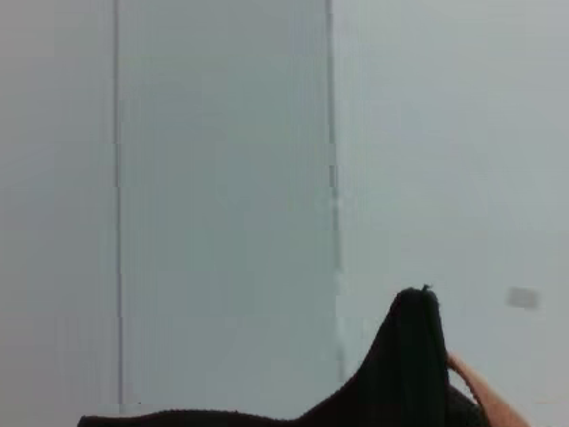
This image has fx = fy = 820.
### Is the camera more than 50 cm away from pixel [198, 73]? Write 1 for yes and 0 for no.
1

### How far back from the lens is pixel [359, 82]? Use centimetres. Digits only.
101.5

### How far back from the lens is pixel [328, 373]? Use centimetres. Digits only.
96.5

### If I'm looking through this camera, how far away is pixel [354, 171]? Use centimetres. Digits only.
100.9

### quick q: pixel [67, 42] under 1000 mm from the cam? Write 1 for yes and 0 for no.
1

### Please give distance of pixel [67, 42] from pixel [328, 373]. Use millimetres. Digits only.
531

